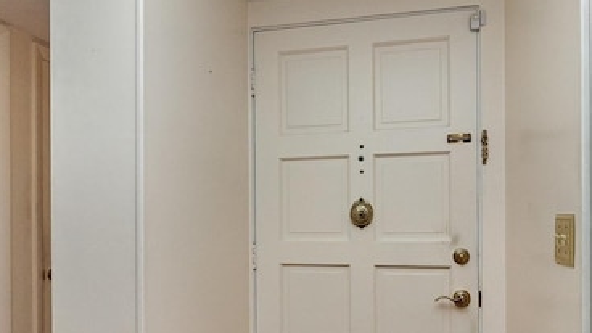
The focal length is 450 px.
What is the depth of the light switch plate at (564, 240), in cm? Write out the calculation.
Edge pixels: (564, 213), (564, 267)
Real size ≈ 13.6 cm
Size in the image = 267 − 213 = 54 px
Distance from the camera = focal length × real size / size in the image = 450 × 13.6 / 54 = 113.3 cm
